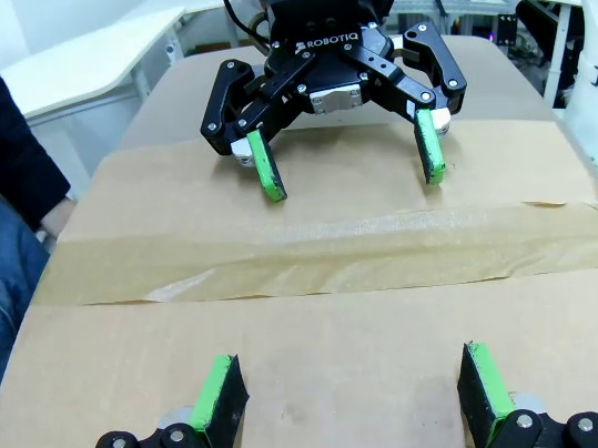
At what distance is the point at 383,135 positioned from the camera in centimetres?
26.6

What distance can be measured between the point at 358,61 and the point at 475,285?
0.143 meters

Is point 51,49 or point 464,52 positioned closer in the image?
point 464,52

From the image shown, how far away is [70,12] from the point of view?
1.596 meters

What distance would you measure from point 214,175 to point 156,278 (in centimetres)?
8.7

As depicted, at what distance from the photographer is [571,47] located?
1.536 metres

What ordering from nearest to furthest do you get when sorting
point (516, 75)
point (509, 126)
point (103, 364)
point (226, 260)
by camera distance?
point (103, 364), point (226, 260), point (509, 126), point (516, 75)

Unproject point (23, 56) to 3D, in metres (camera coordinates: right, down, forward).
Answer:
(-1.286, -0.788, 1.447)

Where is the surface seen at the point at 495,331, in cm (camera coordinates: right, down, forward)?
(8.3, 4.5, 15.3)

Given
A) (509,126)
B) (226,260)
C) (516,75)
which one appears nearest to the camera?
(226,260)

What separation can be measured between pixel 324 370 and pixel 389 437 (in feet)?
0.125

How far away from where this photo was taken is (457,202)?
0.211 m

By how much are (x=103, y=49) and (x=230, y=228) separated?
0.949 m

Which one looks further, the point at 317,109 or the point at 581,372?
the point at 317,109

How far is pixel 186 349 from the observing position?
0.166 meters

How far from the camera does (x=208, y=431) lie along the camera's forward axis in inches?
3.95

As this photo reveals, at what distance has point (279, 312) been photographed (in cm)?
17.7

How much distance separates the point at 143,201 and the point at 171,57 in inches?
55.56

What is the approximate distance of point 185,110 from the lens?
0.547 m

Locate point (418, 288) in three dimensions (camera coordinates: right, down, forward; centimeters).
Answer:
(5.4, 2.9, 17.5)

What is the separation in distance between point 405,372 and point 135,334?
4.84 inches

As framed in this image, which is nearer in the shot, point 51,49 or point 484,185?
point 484,185

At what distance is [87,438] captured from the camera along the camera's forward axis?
13.0 centimetres
